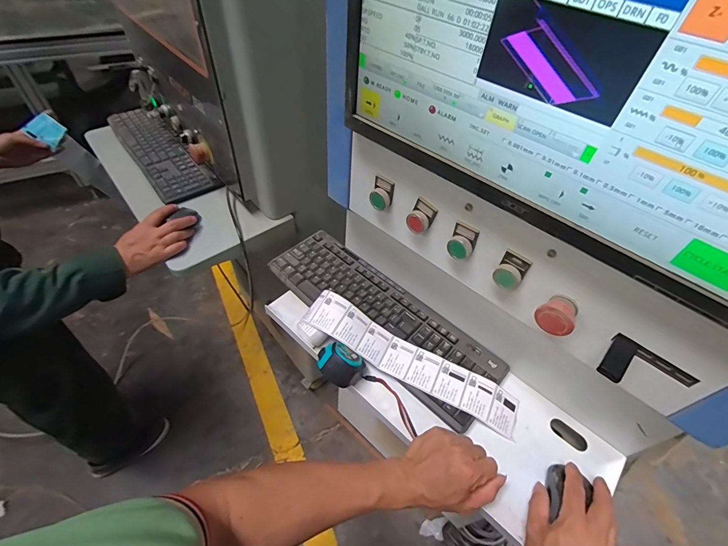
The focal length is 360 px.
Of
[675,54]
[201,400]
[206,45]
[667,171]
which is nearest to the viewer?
[675,54]

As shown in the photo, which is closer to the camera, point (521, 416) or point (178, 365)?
point (521, 416)

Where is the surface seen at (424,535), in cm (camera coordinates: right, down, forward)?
(21.4, 92.7, 126.4)

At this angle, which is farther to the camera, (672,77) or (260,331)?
(260,331)

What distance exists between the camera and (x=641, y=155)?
0.26 m

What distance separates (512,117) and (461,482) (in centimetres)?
39.2

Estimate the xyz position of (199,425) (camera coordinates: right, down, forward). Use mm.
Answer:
(-713, 661, 1552)

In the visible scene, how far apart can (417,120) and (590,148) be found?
16.8 centimetres

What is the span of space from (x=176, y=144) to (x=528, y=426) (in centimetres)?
98.9

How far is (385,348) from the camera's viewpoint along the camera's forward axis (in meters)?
0.57

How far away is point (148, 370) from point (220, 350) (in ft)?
1.10

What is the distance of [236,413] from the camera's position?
5.155 feet

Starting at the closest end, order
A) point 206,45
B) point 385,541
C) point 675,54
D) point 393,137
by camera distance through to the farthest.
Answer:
point 675,54, point 393,137, point 206,45, point 385,541

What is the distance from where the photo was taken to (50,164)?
2.19 metres

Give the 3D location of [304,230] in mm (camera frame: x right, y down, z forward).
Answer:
(-136, -98, 824)

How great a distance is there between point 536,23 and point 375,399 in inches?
18.55

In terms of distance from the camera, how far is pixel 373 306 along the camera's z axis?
62.8cm

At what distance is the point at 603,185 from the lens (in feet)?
0.95

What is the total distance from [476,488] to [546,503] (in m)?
0.09

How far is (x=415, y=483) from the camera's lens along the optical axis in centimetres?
43.7

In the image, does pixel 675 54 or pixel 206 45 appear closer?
pixel 675 54

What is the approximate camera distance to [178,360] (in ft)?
5.70

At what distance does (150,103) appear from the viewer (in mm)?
876
